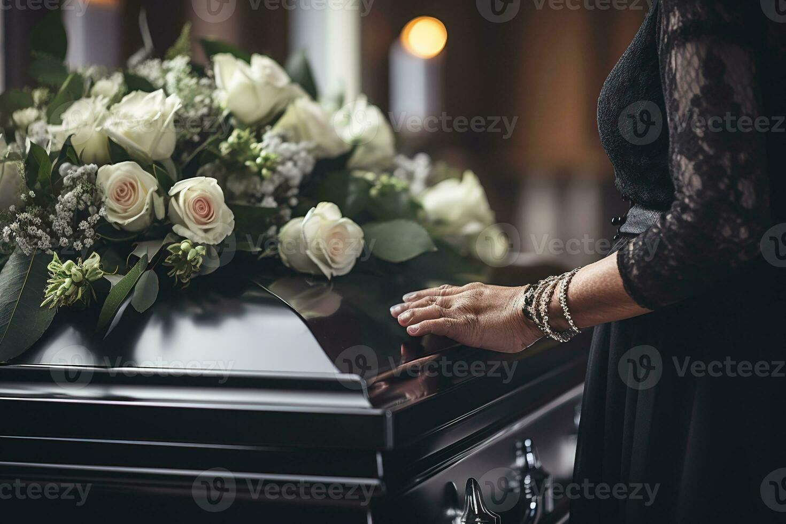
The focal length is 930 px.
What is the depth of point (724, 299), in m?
0.877
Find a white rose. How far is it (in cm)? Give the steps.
Position in the image: (321, 242)
Edge pixels: (278, 244), (362, 240)
Span in pixels = sqrt((362 - 278)**2 + (244 - 240)**2) = 84 px
Actual span ~ 9.2 cm
Depth = focal length * actual span / span in pixels = 930 * 9.2 / 84 = 101.9 cm
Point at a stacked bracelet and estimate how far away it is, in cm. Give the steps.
Position in the image: (543, 301)
Edge pixels: (548, 277), (554, 339)
Span in pixels = sqrt((554 - 548)**2 + (339 - 277)**2) = 62 px
Actual span ~ 6.0 cm
Depth = focal length * actual span / span in pixels = 930 * 6.0 / 62 = 90.0 cm
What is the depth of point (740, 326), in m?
0.874
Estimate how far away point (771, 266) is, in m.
0.868
